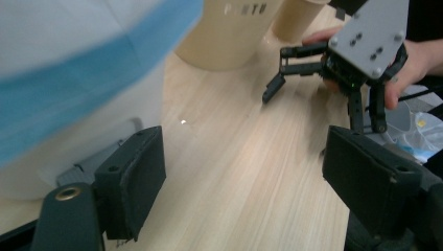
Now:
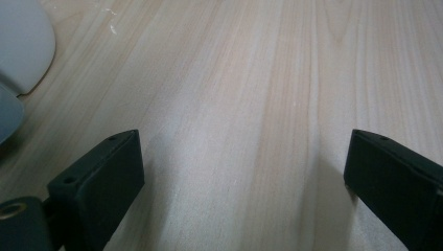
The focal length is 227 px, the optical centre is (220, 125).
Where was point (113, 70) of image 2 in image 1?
[183, 145]
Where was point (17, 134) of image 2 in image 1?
hidden
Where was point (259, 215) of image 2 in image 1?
[235, 241]
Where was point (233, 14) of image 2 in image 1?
[250, 129]
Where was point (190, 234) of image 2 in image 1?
[205, 241]
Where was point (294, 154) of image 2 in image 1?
[258, 218]
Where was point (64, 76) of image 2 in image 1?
hidden
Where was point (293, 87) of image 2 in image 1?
[268, 183]
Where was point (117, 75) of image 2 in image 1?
[185, 149]
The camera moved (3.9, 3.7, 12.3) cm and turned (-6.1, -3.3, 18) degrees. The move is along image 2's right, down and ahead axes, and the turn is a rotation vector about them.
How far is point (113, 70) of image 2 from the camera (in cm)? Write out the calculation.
In image 1: (183, 145)
Lens distortion: small
Without the rotation = (183, 145) rotated by (6.1, 3.3, -18) degrees = (200, 129)
Parallax in x = 200 - 113 = 87 px
Pixels from centre = 200 - 220 = -20 px
Depth = (focal length × move right - pixels from centre × move ahead) / parallax = (227 × 3.9 - (-20) × 12.3) / 87 = (885.3 - (-246)) / 87 = 1131.3 / 87 = 13.0 cm
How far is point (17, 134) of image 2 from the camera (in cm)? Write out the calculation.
In image 1: hidden, so can't triangulate
Estimated depth ≈ 10.9 cm
